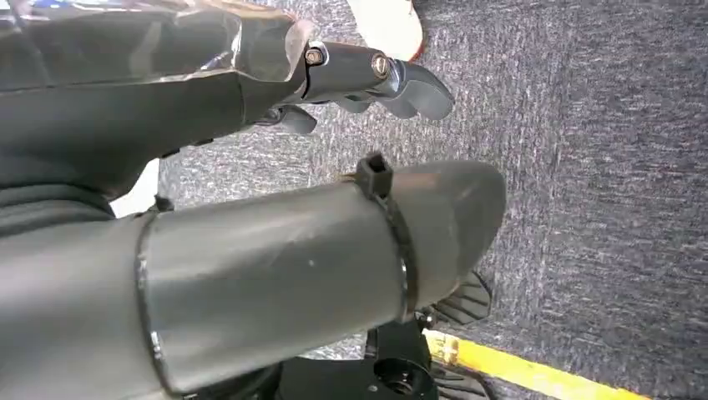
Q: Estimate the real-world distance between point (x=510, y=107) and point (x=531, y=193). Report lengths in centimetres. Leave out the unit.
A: 14.9
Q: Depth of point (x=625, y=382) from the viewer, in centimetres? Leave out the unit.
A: 51.3
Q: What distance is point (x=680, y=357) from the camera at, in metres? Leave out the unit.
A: 0.484
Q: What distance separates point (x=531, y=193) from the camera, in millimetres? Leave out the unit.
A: 583
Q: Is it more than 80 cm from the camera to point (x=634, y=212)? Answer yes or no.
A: No.
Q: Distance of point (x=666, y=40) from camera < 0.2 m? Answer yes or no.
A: No.
